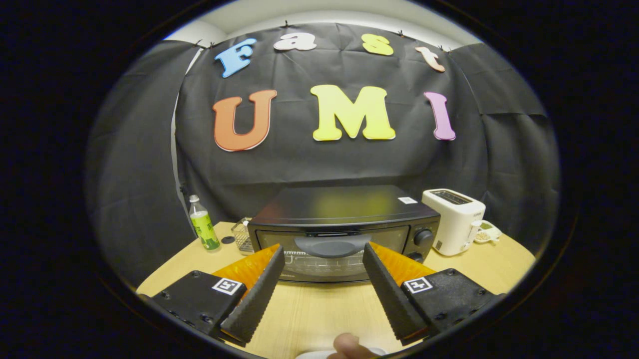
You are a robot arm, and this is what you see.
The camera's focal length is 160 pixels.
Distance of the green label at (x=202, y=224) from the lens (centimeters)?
35.2 cm
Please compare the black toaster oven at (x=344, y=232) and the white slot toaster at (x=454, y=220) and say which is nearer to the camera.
the black toaster oven
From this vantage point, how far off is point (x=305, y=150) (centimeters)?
60.8 cm
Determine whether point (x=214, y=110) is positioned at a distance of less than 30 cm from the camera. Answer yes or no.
no
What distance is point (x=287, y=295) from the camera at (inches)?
10.0 in
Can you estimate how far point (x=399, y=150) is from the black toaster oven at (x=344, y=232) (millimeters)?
536 mm
